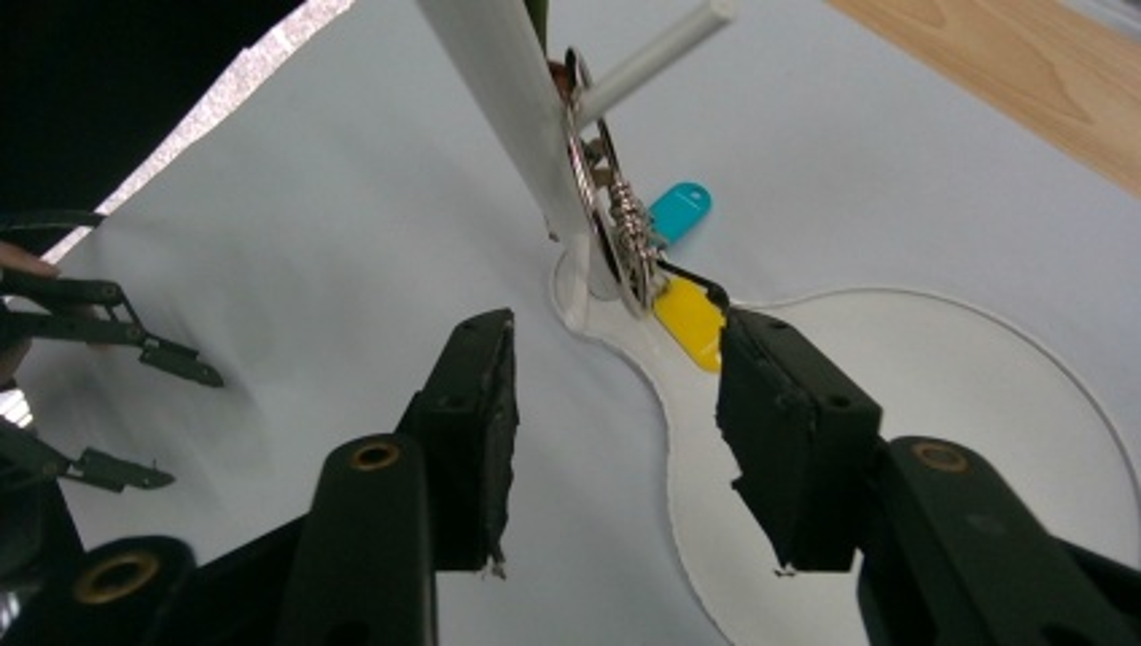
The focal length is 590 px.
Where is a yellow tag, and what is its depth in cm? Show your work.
Pixel: (687, 313)
Endpoints: (677, 341), (715, 308)
Apparent size = √((715 − 677)² + (341 − 308)²) = 50 px
Actual size ≈ 2.4 cm
Distance from the camera = focal length × actual size / apparent size = 590 × 2.4 / 50 = 28.3 cm
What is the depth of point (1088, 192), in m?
0.251
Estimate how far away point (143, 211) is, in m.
0.384
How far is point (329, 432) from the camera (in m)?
0.309
